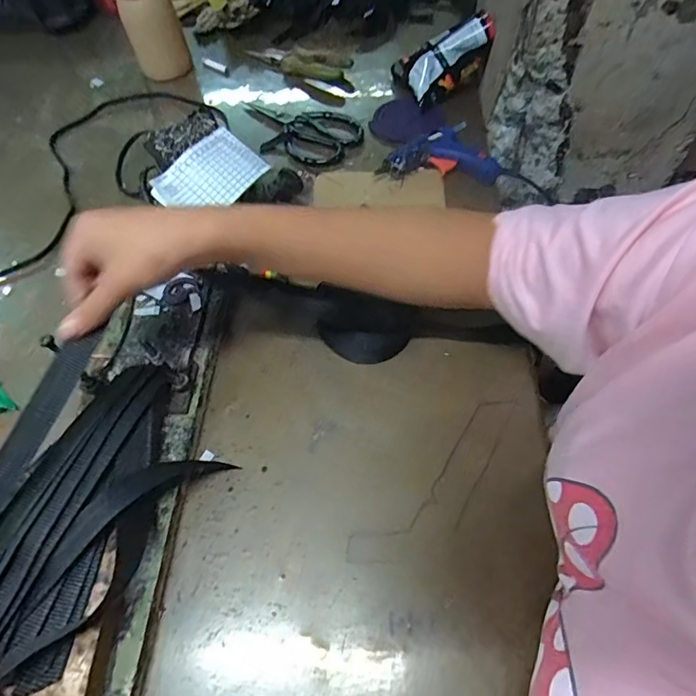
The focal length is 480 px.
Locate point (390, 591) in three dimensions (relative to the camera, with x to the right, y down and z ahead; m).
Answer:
(0.031, 0.180, 0.357)

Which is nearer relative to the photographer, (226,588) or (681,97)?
(226,588)

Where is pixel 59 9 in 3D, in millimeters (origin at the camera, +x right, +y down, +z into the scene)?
(-493, -578, 823)

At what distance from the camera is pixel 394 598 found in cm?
35.5

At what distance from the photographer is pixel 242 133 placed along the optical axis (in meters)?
0.671

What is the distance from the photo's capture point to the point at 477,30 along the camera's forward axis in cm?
58.4

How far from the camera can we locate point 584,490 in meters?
0.267

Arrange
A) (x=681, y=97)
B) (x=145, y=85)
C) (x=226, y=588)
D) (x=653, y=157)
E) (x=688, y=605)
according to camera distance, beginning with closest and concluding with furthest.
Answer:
(x=688, y=605)
(x=226, y=588)
(x=681, y=97)
(x=653, y=157)
(x=145, y=85)

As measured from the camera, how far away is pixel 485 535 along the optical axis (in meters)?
0.382

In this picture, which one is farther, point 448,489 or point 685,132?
point 685,132

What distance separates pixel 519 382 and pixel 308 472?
203 mm

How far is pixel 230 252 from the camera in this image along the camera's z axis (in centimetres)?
32.3

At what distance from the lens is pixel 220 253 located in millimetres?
322

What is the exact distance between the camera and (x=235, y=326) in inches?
18.46

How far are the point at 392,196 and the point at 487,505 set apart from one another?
0.368m

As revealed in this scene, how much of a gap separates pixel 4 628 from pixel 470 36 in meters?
0.729

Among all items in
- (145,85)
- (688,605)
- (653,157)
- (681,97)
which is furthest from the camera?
(145,85)

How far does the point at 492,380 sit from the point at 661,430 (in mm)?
202

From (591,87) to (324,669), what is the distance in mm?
563

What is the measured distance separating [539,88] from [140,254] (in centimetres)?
43.6

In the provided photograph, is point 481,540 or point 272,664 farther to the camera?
point 481,540

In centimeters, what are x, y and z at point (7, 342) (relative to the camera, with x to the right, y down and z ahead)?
(-34.8, -0.5, 49.7)

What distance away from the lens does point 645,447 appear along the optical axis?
0.240 metres
